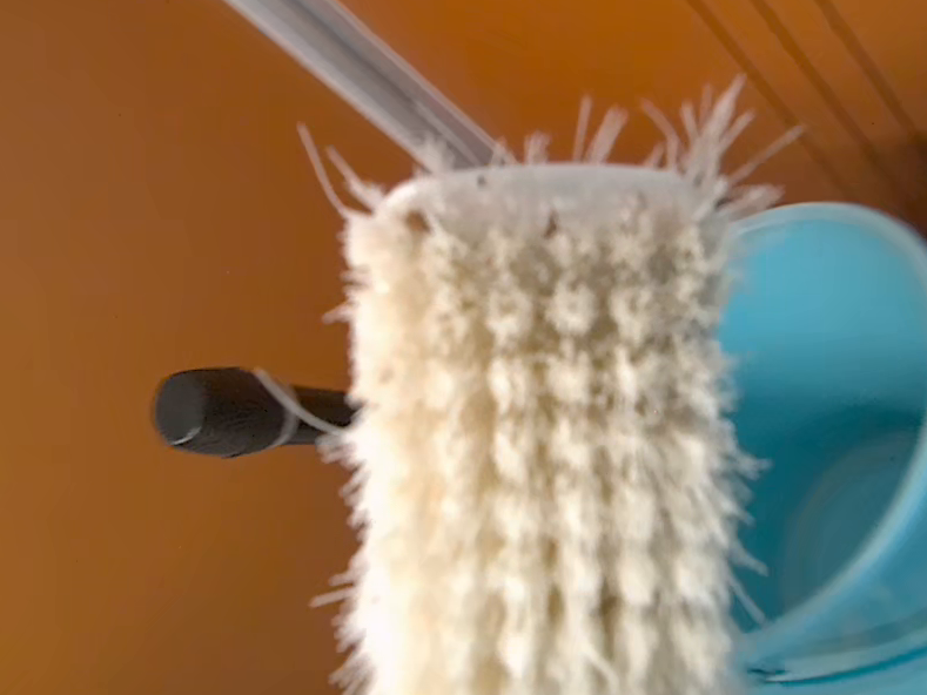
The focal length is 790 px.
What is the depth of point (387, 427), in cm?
7.9
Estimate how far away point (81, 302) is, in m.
0.60
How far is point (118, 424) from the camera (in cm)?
61.9
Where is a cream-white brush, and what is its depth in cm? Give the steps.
Location: (545, 460)
Edges: (354, 575), (731, 580)
Size in the image = sqrt((731 - 354)**2 + (580 - 575)**2) = 377 px
Physical size ~ 3.8 cm
Distance = focal length * physical size / size in the image = 790 * 3.8 / 377 = 8.0 cm
